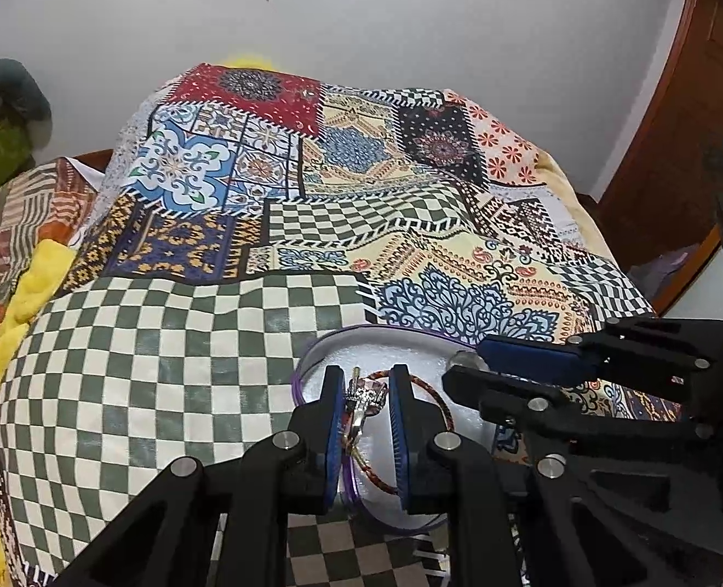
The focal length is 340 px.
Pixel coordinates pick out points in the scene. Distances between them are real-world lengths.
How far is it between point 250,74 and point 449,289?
522mm

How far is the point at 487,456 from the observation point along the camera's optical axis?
7.1 centimetres

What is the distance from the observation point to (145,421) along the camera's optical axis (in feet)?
0.427

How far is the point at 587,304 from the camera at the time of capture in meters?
0.218

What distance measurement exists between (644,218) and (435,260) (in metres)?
1.860

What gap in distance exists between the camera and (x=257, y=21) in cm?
83.9

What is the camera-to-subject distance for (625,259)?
1.447m

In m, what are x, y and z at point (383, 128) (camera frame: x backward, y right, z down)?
(-0.535, 0.037, -0.287)

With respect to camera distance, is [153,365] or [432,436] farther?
[153,365]

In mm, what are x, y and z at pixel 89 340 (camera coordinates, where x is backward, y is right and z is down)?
(-137, -148, 26)

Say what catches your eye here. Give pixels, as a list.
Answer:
- yellow cloth (23, 295)
- silver ornate ring (363, 402)
- red-and-gold braided bangle (437, 404)
- wooden door (708, 103)

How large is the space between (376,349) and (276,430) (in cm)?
6.5

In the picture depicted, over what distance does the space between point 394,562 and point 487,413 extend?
0.085 meters

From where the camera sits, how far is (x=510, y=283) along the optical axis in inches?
9.71

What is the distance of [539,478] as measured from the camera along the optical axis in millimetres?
61

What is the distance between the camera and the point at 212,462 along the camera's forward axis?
0.134 metres

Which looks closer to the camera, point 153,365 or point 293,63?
point 153,365

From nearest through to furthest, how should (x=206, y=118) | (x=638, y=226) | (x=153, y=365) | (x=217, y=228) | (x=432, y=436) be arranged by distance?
(x=432, y=436), (x=153, y=365), (x=217, y=228), (x=206, y=118), (x=638, y=226)
